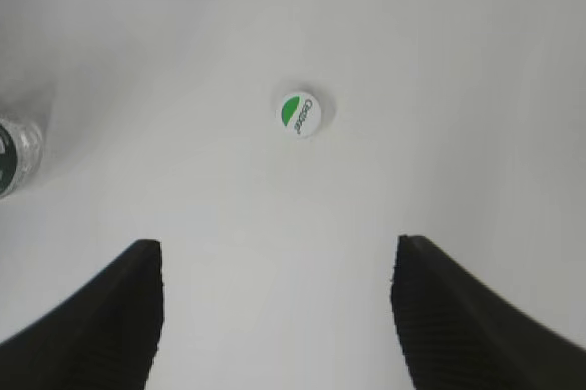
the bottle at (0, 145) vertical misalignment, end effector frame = down 3.5 centimetres
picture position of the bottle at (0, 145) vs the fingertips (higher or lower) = higher
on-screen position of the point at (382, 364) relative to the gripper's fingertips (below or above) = below
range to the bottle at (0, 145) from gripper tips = 24.6 centimetres
